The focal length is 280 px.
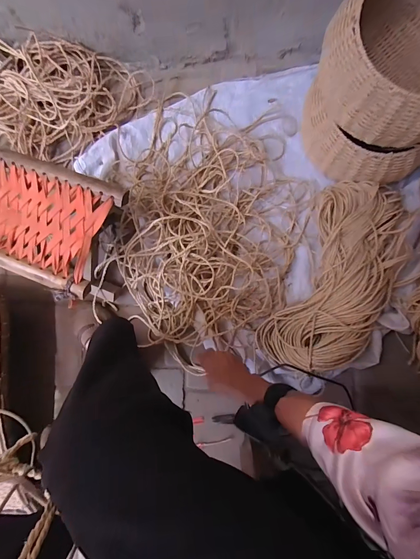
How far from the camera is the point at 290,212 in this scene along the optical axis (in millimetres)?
701

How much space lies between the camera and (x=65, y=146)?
0.77 metres

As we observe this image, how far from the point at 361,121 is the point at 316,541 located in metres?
0.63

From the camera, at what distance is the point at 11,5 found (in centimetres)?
61.1

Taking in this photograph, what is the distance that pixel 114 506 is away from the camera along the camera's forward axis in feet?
0.78

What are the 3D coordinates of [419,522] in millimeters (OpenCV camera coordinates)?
(154, 179, 205)

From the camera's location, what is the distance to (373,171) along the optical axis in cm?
62.4

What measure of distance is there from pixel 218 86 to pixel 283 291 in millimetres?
564

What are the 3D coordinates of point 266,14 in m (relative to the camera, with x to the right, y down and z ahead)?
(0.131, -0.617, 0.648)

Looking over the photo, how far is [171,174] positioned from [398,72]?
1.777ft

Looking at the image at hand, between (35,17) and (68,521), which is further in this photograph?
(35,17)

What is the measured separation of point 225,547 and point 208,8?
0.94 m

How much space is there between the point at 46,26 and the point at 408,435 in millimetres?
1024

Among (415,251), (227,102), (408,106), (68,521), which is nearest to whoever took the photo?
(68,521)

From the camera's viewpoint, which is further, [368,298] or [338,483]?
[368,298]

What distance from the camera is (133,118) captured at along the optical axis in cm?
75.4

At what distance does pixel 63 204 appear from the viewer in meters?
0.55

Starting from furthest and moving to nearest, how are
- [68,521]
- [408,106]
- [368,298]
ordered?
[368,298]
[408,106]
[68,521]

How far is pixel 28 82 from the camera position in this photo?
2.403 ft

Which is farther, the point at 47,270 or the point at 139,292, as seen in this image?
the point at 139,292

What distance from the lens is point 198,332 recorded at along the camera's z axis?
64.4cm

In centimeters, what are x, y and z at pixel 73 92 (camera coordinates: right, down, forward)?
(-36.0, -49.2, 73.3)

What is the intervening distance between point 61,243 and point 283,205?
515 mm
